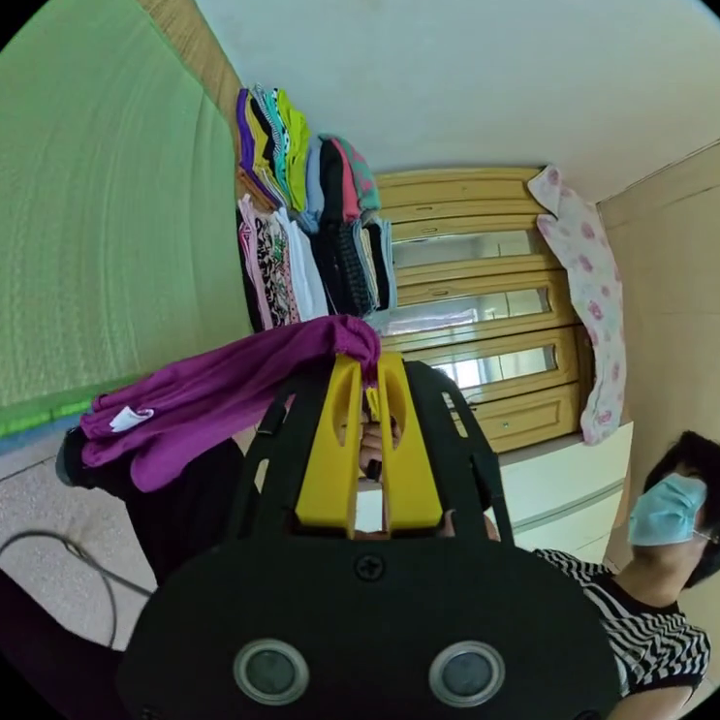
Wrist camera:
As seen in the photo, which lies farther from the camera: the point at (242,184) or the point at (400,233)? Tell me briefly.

My answer is the point at (400,233).

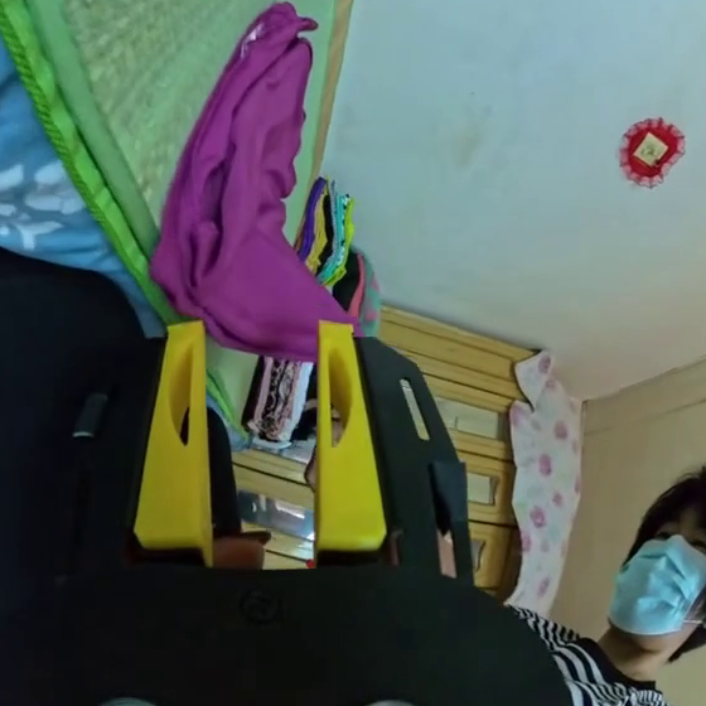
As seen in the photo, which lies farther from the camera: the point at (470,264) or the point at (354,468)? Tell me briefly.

My answer is the point at (470,264).

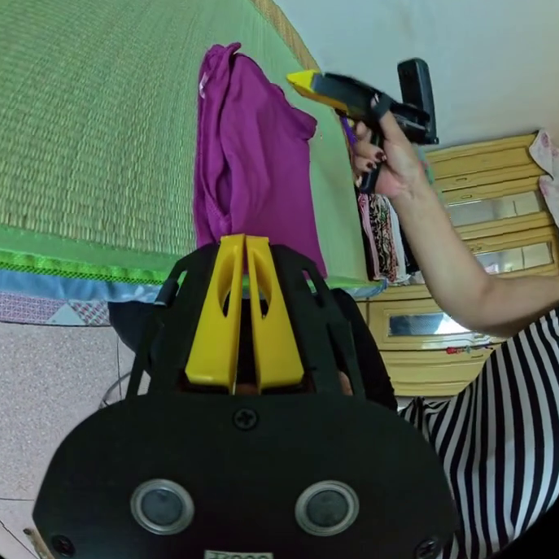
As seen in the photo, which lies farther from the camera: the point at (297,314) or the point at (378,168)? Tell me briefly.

My answer is the point at (378,168).

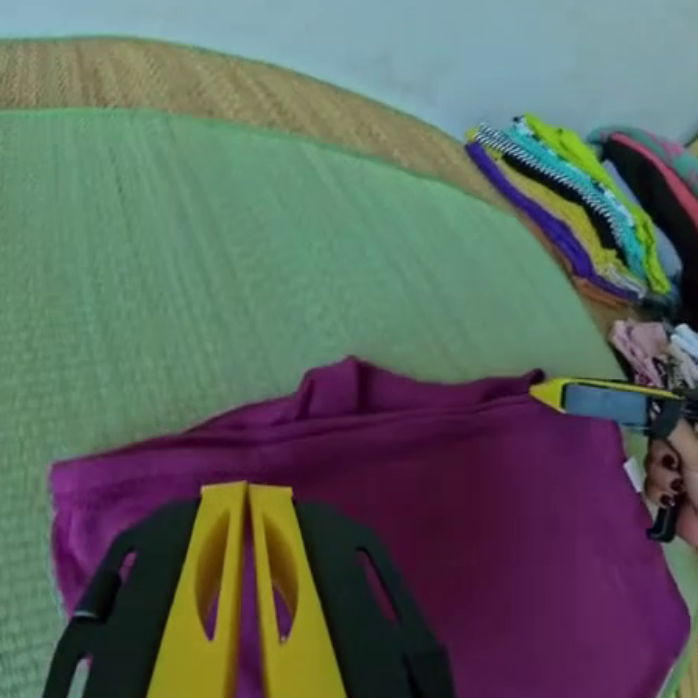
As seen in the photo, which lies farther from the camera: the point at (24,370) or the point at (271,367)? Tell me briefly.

My answer is the point at (271,367).

